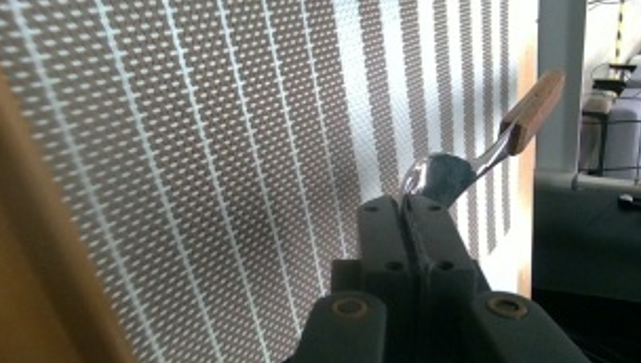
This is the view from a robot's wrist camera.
The spot at pixel (279, 119) or the spot at pixel (416, 7): which one is nearer the camera?
spot at pixel (279, 119)
Which is at less depth: the spot at pixel (452, 17) or the spot at pixel (429, 266)?
spot at pixel (429, 266)
ok so the spot at pixel (515, 62) and the spot at pixel (102, 300), which one is further away from the camera in this shot
spot at pixel (515, 62)
Distance of the spot at pixel (102, 300) relative to the spot at pixel (429, 266) (cm)?
5.4
The spot at pixel (163, 250) is less than 20 centimetres from camera, true?
Yes
